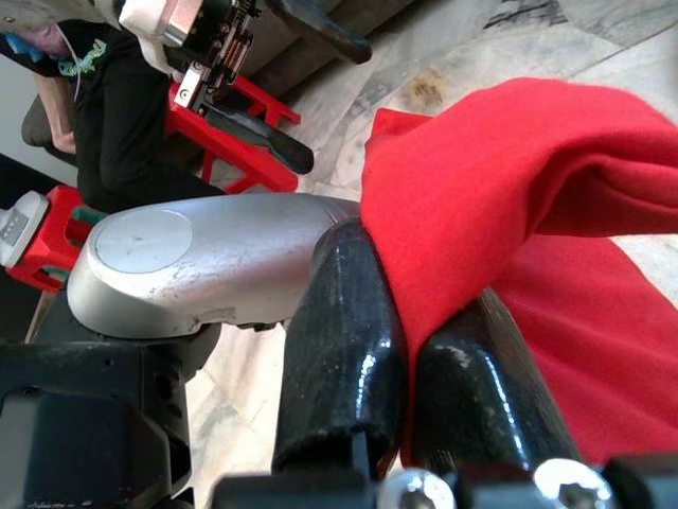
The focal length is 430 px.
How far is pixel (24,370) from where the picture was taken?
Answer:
7.5 inches
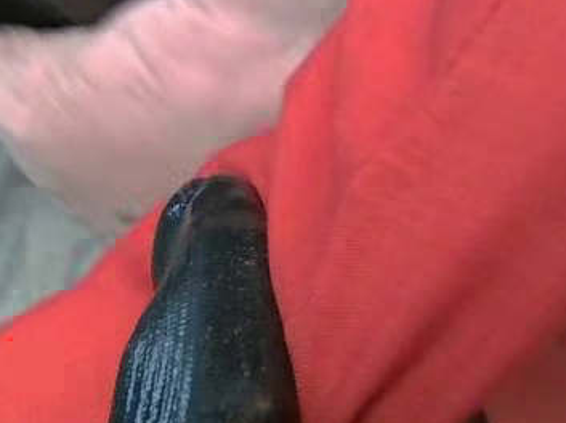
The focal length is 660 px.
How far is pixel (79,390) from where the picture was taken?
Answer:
3.5 inches
